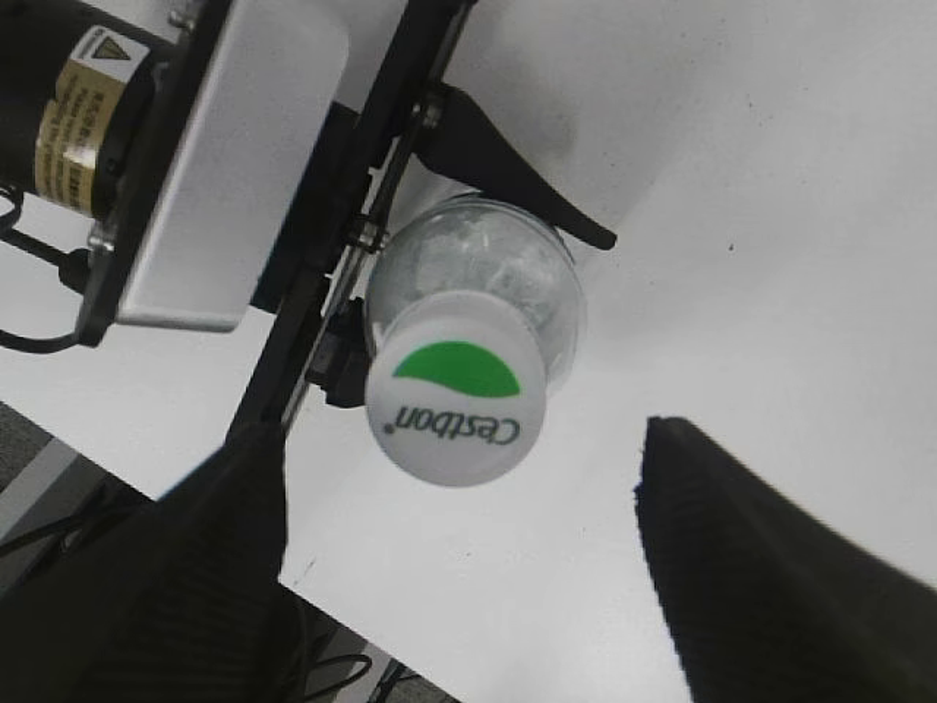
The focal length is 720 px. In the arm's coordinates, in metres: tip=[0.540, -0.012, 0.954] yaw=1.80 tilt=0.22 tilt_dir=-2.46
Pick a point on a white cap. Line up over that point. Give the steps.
White cap: at (457, 381)
Spot straight below the gripper: (465, 473)
Gap right in the image ≈ -0.001 m
Gap up in the image ≈ 0.017 m
Image right, in the arm's axes = (cos(yaw), sin(yaw)) = (cos(1.80), sin(1.80)) = (-0.227, 0.974)
Image up, in the arm's axes = (-sin(yaw), cos(yaw)) = (-0.974, -0.227)
Move = gap right × image right + gap up × image up = -0.001 × (-0.227, 0.974) + 0.017 × (-0.974, -0.227) = (-0.016, -0.005) m
New position = tip + move = (0.540, -0.012) + (-0.016, -0.005) = (0.524, -0.017) m
Distance to move = √((-0.016)² + (-0.005)²) = 0.017 m
Lined up before moving (within 0.02 m)? 0.017 < 0.02, so yes
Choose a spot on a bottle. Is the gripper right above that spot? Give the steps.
Bottle: at (476, 303)
Spot straight below the gripper: (465, 473)
Gap right in the image ≈ 0.001 m
Gap up in the image ≈ 0.026 m
Image right, in the arm's axes = (cos(yaw), sin(yaw)) = (cos(1.80), sin(1.80)) = (-0.227, 0.974)
Image up, in the arm's axes = (-sin(yaw), cos(yaw)) = (-0.974, -0.227)
Move = gap right × image right + gap up × image up = 0.001 × (-0.227, 0.974) + 0.026 × (-0.974, -0.227) = (-0.026, -0.005) m
New position = tip + move = (0.540, -0.012) + (-0.026, -0.005) = (0.514, -0.017) m
Distance to move = √((-0.026)² + (-0.005)²) = 0.026 m
Lined up (within 0.02 m)? 0.026 ≥ 0.02, so no
